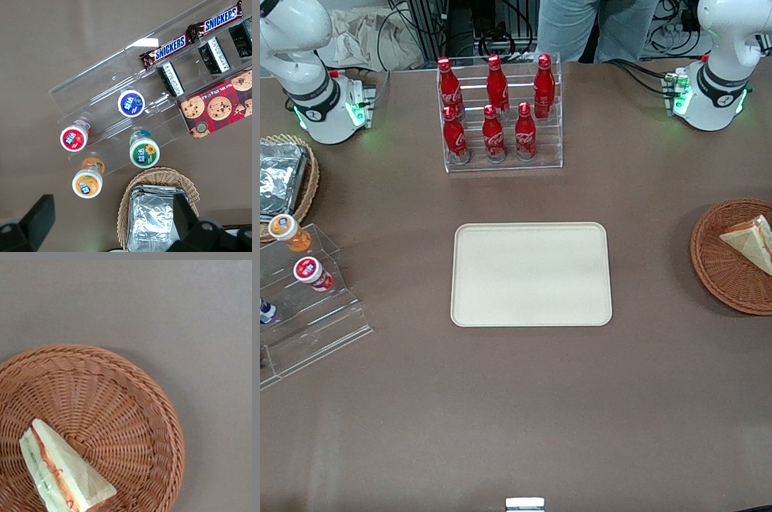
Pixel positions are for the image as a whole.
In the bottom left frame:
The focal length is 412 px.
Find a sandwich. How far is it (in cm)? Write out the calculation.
Position in the image: (63, 477)
Opposite edges: (39, 492), (78, 453)
Span in the image = sqrt((78 - 39)**2 + (492 - 453)**2) = 55 px
Actual span ~ 6.9 cm
Depth = focal length * actual span / span in the image = 412 * 6.9 / 55 = 51.7 cm
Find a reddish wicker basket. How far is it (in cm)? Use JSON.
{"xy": [119, 434], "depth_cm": 55.6}
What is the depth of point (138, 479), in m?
0.57
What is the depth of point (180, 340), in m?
0.55
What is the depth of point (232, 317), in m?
0.54
